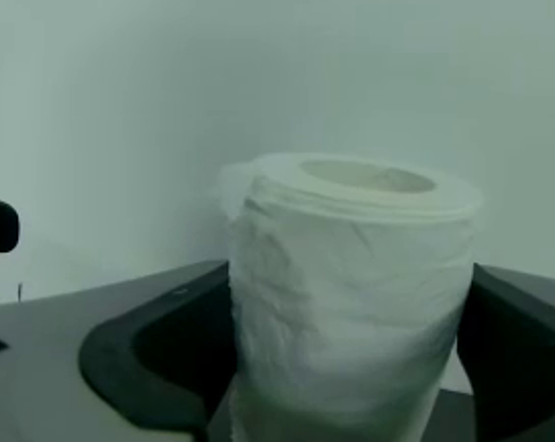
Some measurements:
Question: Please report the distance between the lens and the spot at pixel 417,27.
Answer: It's roughly 10.0 cm from the lens.

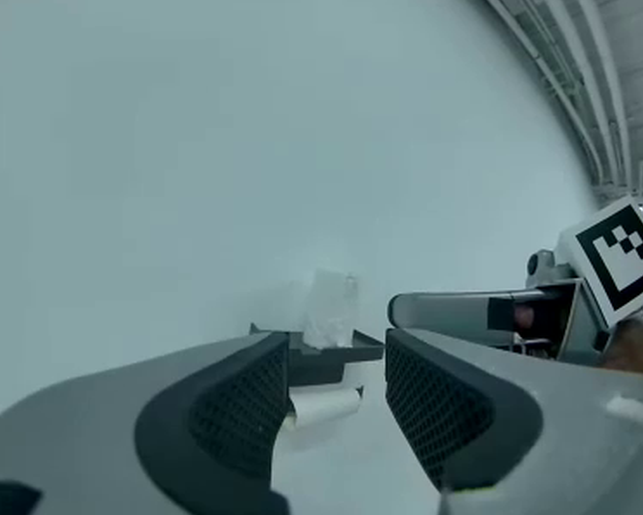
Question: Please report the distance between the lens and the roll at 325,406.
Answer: It's roughly 32.8 cm from the lens.

